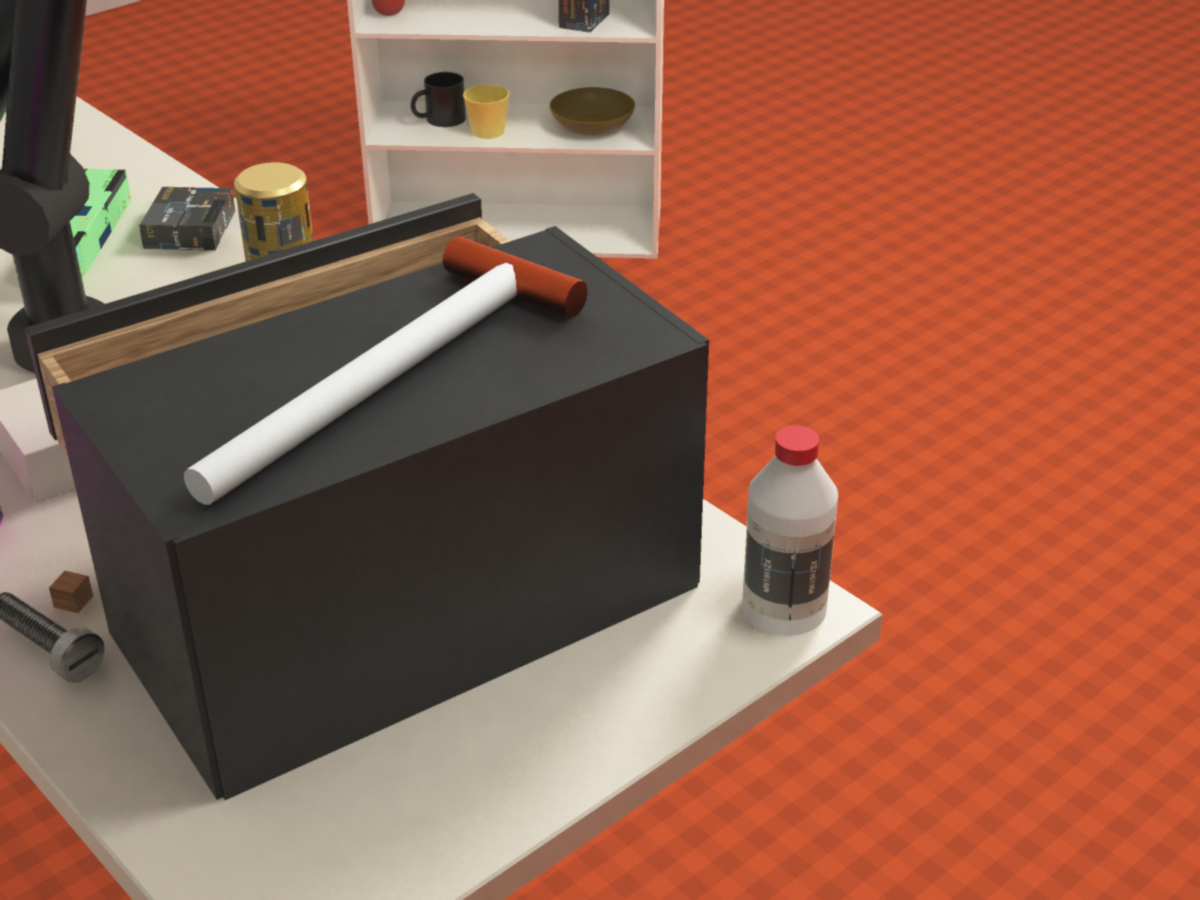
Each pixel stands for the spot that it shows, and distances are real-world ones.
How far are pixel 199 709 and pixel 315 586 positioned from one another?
0.11 metres

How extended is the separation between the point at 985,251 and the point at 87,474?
248.4 cm

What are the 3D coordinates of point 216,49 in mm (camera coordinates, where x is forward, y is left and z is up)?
(4143, 934, 975)

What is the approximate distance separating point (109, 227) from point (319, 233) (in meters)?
1.67

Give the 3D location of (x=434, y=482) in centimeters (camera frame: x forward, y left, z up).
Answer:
(108.1, 10.5, -2.1)

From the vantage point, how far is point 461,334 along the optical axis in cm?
117.3

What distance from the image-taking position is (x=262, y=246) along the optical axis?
1.58 m

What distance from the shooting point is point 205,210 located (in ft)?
5.65

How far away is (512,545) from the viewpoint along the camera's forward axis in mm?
1150

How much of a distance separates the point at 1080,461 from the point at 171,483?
79.06 inches

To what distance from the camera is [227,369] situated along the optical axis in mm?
1138

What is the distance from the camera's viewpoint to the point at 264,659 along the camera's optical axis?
1.07 m

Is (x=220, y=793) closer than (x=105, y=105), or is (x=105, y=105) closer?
(x=220, y=793)

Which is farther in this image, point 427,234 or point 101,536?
point 427,234

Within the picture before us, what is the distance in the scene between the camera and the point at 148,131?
3772mm

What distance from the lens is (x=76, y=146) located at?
1.91m

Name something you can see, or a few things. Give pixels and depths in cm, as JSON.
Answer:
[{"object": "box", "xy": [187, 218], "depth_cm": 171.0}, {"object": "bolt", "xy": [62, 644], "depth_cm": 118.7}]

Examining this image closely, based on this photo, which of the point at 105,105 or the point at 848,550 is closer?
the point at 848,550
